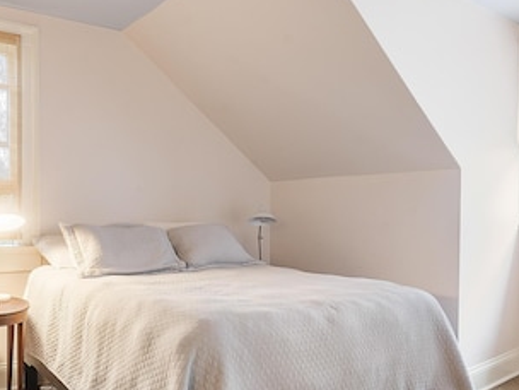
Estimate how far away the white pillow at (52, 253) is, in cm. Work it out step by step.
Opposite edges: (34, 239), (75, 267)
True size ≈ 30.1 cm
Size in the image = √((75 - 34)² + (267 - 239)²) = 50 px
Focal length ≈ 510 px
Depth = focal length × true size / size in the image = 510 × 30.1 / 50 = 307.0 cm
